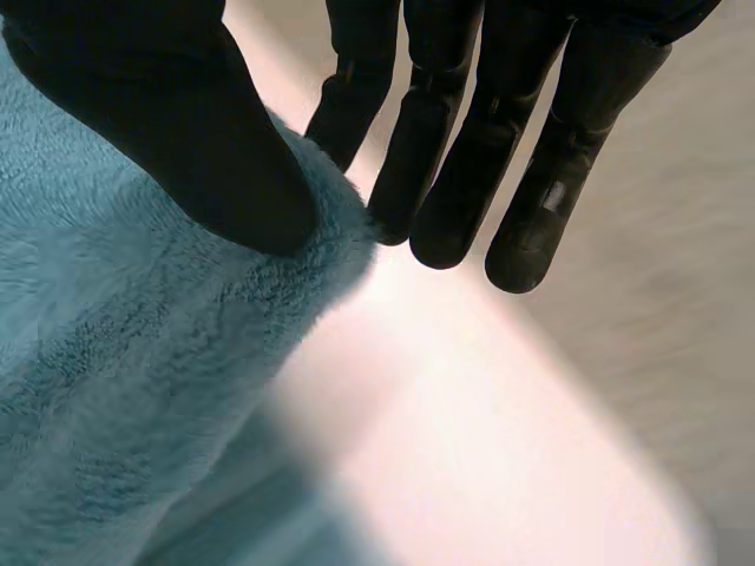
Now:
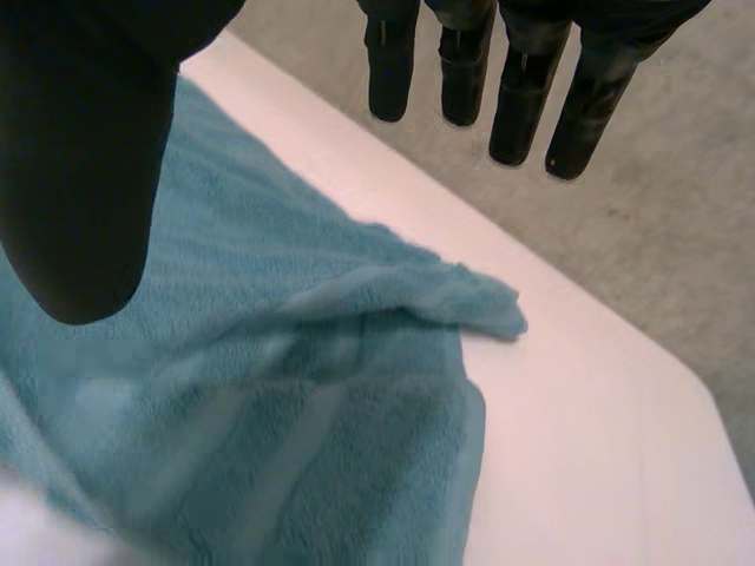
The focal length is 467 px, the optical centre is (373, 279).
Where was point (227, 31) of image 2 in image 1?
[303, 20]
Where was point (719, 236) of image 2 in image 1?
out of view
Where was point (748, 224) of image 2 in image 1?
out of view
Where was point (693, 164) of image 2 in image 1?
out of view
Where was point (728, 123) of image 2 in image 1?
out of view
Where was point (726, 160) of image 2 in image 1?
out of view
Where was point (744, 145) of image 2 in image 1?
out of view
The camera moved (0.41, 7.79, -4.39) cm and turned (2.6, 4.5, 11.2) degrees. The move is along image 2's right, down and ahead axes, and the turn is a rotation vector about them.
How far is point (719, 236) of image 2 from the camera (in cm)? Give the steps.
In image 1: out of view, so can't triangulate
Depth by eye ≈ 57.3 cm
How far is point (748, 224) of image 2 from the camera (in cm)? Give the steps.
In image 1: out of view, so can't triangulate
Depth by eye ≈ 55.7 cm
